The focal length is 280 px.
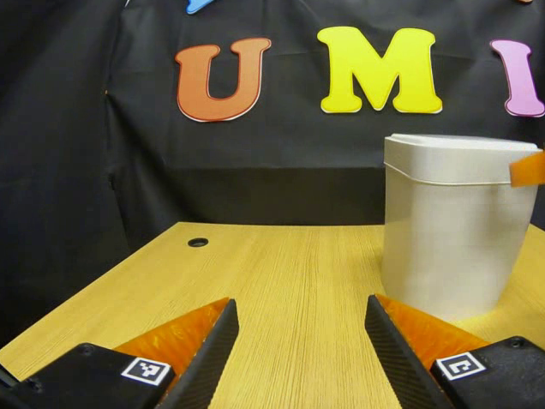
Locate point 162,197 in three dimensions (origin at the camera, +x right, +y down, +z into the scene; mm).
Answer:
(-344, -21, 805)

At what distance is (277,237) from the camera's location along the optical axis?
0.681 m

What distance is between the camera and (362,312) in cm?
35.7

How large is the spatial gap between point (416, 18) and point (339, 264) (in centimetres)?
79.2

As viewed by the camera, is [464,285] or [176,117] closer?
[464,285]

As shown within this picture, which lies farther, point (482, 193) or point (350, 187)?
point (350, 187)

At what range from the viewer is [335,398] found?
0.210m

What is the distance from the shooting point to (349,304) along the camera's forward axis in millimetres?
381

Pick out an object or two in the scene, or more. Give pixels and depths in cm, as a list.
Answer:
- white garbage bin [452, 235]: 24.6 cm
- wooden table [289, 261]: 54.7 cm

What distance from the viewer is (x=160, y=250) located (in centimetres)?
60.8

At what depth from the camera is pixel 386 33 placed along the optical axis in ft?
1.848

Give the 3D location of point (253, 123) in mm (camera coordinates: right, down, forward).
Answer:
(-54, -241, 697)

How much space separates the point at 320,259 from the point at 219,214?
0.360 m

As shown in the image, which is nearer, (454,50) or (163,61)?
(454,50)

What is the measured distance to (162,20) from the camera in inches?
25.73

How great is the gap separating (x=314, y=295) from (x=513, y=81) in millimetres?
838

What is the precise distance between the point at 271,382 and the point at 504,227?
330 millimetres

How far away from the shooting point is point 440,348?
82mm
